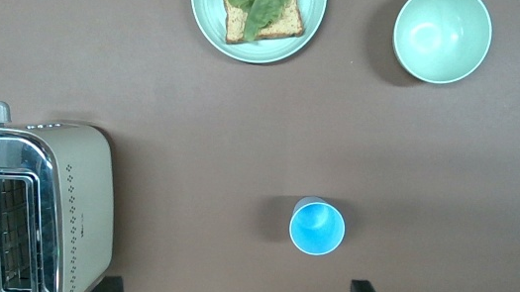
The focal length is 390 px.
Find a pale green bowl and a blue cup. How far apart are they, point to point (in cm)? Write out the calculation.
Pale green bowl: at (442, 35), depth ≈ 57.3 cm
Blue cup: at (316, 225), depth ≈ 61.2 cm
Gap in the image plane ≈ 34.5 cm
Depth gap = 61.2 - 57.3 = 3.9 cm
Straight-line distance = √(gap in the image plane² + depth gap²) = √(34.5² + 3.9²) = 34.7 cm
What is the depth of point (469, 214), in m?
0.62
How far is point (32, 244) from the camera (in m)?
0.46
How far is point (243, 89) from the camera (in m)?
0.60
